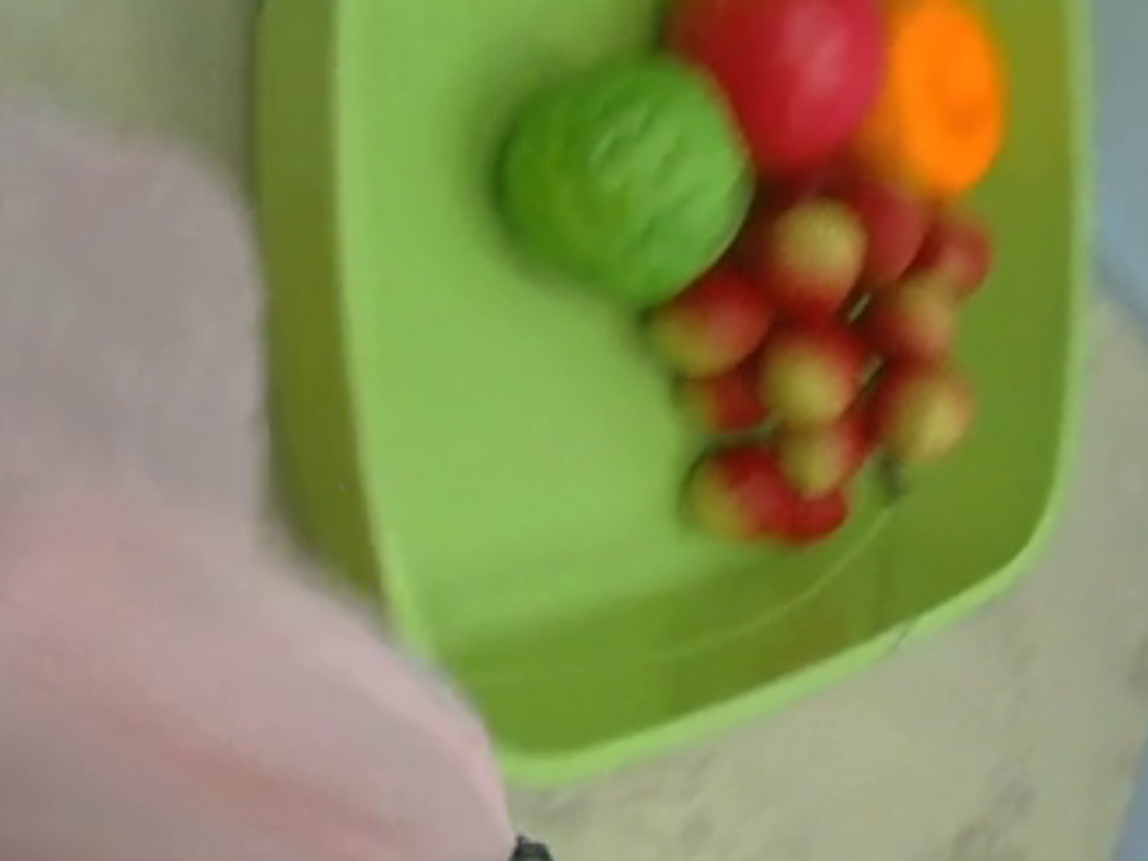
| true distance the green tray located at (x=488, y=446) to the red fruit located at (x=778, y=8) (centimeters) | 16.8 |
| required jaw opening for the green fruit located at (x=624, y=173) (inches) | 3.0 |
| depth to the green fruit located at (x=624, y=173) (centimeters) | 44.6 |
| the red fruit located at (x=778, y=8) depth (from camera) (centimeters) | 47.7 |
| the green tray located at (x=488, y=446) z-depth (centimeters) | 50.5 |
